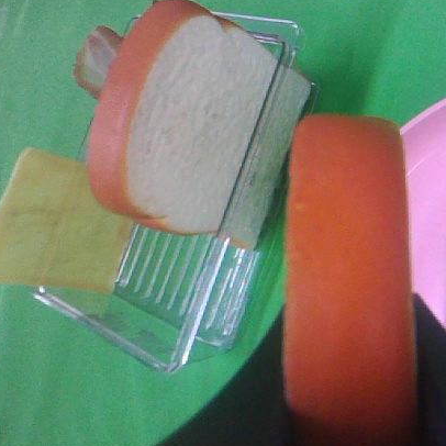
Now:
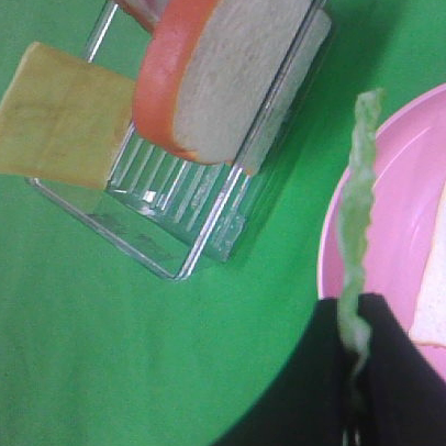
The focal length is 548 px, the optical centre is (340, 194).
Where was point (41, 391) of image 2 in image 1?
out of view
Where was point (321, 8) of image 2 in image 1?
[290, 67]
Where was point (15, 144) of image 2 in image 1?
[14, 251]
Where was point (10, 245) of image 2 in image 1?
[29, 365]
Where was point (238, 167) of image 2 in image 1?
[225, 237]
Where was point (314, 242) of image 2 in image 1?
hidden
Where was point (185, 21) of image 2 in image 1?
[126, 78]
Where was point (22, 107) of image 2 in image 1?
[18, 213]
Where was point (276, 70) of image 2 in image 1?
[250, 132]
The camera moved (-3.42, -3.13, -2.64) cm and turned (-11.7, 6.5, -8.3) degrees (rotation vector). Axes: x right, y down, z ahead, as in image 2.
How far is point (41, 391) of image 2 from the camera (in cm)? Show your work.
Match in image 1: out of view, so can't triangulate
Depth ≈ 38.7 cm
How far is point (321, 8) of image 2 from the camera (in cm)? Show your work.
Match in image 1: (290, 67)
Lens distortion: small
Corrected for the turn = (290, 67) rotated by (11.7, -6.5, 8.3) degrees = (250, -73)
Shift in y = -73 - 8 = -81 px
Pixels from centre = -73 - 194 = -267 px
Depth = (focal length * move down - pixels from centre * move ahead) / shift = (548 * (-3.13) - (-267) * (-2.64)) / (-81) = (-1715.24 - 704.88) / (-81) = -2420.12 / (-81) = 29.9 cm
